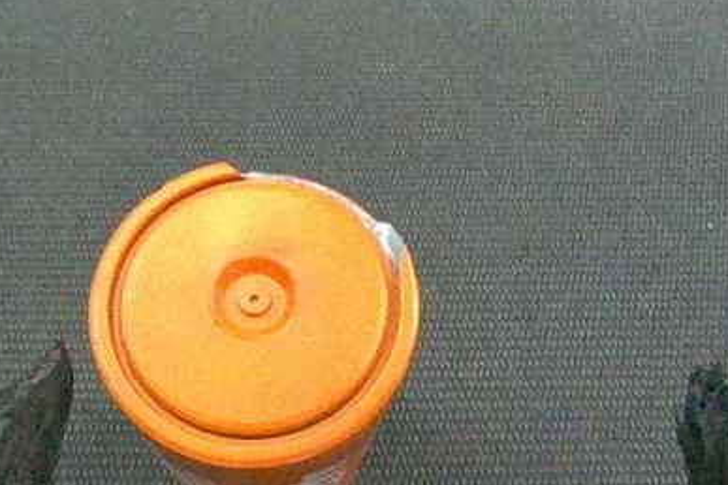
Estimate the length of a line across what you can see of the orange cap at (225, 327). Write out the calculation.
Actual size ≈ 4.3 cm
Opposite edges: (99, 263), (385, 409)
Size in pixels = √((385 − 99)² + (409 − 263)²) = 321 px
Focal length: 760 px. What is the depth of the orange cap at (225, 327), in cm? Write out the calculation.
Depth = focal length × actual size ÷ size in pixels = 760 × 4.3 ÷ 321 = 10.2 cm
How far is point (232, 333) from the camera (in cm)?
10.0
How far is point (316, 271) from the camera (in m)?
0.104
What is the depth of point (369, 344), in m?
0.099
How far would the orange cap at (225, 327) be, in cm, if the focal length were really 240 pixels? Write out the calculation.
Depth = focal length × actual size ÷ size in pixels = 240 × 4.3 ÷ 321 = 3.2 cm
